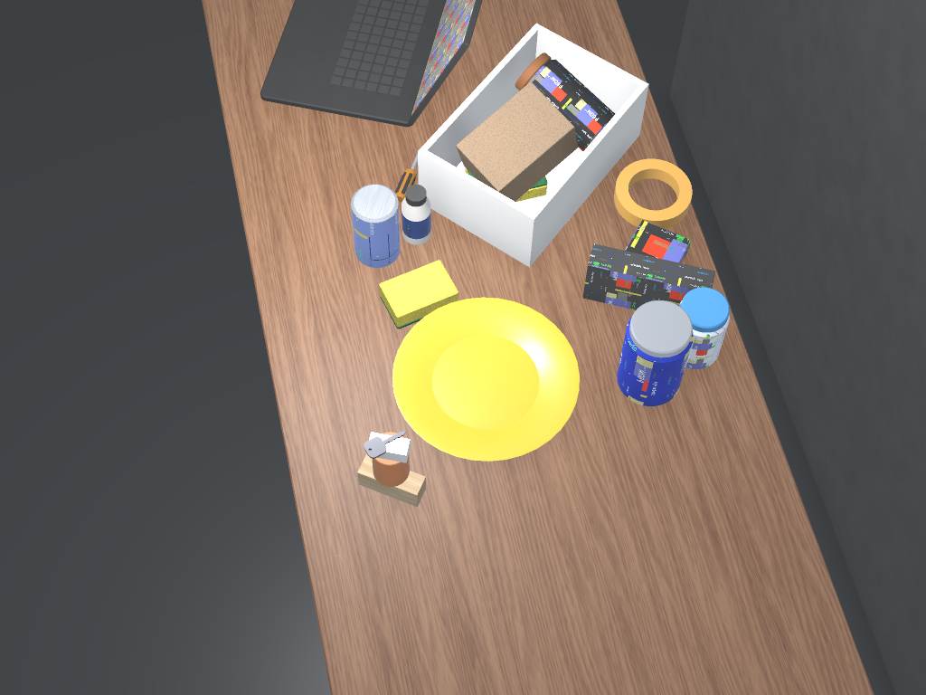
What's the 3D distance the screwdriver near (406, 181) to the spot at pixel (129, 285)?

approximately 0.98 meters

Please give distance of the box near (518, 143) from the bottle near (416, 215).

approximately 0.18 meters

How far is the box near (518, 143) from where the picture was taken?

approximately 2.14 meters

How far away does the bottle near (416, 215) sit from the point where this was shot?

approximately 2.14 meters

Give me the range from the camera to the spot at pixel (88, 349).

approximately 2.94 meters

